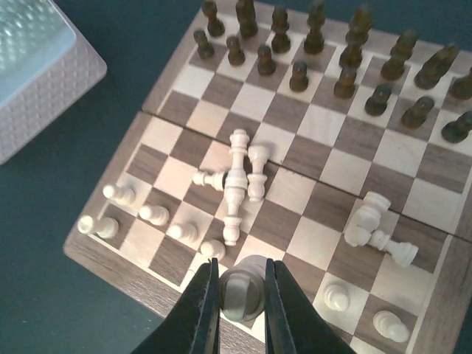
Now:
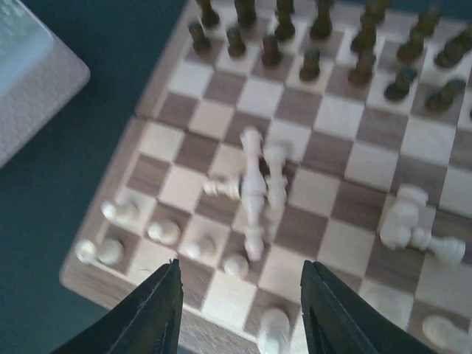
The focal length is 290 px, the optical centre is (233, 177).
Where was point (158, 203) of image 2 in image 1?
[153, 189]
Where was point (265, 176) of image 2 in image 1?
[247, 173]
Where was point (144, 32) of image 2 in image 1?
[158, 35]
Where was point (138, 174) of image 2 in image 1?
[138, 162]
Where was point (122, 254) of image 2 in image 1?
[117, 231]
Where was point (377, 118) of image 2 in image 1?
[356, 128]
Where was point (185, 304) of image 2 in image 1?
[167, 279]
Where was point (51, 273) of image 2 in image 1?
[57, 244]
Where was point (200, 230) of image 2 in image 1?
[186, 216]
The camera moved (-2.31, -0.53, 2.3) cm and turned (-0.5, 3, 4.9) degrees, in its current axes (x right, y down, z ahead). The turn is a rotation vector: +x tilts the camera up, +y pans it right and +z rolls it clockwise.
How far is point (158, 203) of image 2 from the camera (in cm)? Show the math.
Same point in image 1: (153, 189)
Lens distortion: small
Corrected for the turn = (153, 189) rotated by (0.5, -3, -4.9) degrees = (138, 194)
Shift in x = 138 − 158 = -20 px
Pixels from centre = 138 − 233 = -95 px
Depth = (focal length × move right − pixels from centre × move ahead) ÷ shift = (290 × (-2.31) − (-95) × 2.3) ÷ (-20) = (-669.9 − (-218.5)) ÷ (-20) = -451.4 ÷ (-20) = 22.6 cm
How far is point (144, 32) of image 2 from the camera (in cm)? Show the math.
Same point in image 1: (158, 35)
Lens distortion: small
Corrected for the turn = (158, 35) rotated by (0.5, -3, -4.9) degrees = (129, 37)
Shift in x = 129 − 144 = -15 px
Pixels from centre = 129 − 233 = -104 px
Depth = (focal length × move right − pixels from centre × move ahead) ÷ shift = (290 × (-2.31) − (-104) × 2.3) ÷ (-15) = (-669.9 − (-239.2)) ÷ (-15) = -430.7 ÷ (-15) = 28.7 cm
